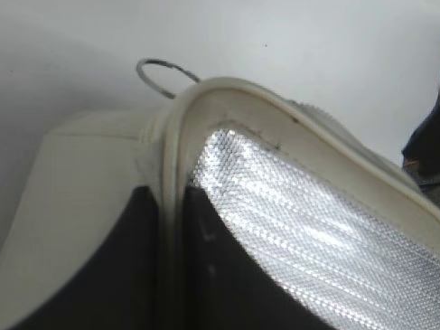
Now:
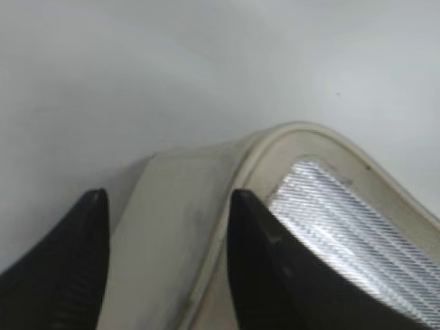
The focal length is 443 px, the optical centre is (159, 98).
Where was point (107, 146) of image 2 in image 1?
[19, 135]
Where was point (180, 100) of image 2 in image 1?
[101, 71]
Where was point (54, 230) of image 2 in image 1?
on the gripper
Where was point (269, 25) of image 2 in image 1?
out of view
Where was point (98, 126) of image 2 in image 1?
[3, 113]
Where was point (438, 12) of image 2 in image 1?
out of view
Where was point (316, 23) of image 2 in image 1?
out of view
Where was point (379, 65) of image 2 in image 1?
[312, 9]
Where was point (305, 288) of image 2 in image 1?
on the gripper
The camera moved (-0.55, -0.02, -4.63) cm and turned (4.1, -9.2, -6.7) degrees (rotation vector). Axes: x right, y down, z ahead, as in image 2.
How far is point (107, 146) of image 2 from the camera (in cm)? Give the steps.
Same point in image 1: (19, 135)
Lens distortion: small
Corrected for the turn = (19, 135) rotated by (-4.1, 9.2, 6.7) degrees = (88, 153)
Disparity in x = 88 - 107 = -19 px
Pixels from centre = 88 - 159 = -71 px
Depth = (focal length * move right - pixels from centre * move ahead) / disparity = (443 * (-0.55) - (-71) * (-4.63)) / (-19) = (-243.65 - 328.73) / (-19) = -572.38 / (-19) = 30.1 cm
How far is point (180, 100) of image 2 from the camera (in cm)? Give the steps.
Same point in image 1: (101, 71)
Lens distortion: small
Corrected for the turn = (101, 71) rotated by (-4.1, 9.2, 6.7) degrees = (174, 100)
Disparity in x = 174 - 180 = -6 px, too small to triangulate
Estimated depth ≈ 32.3 cm
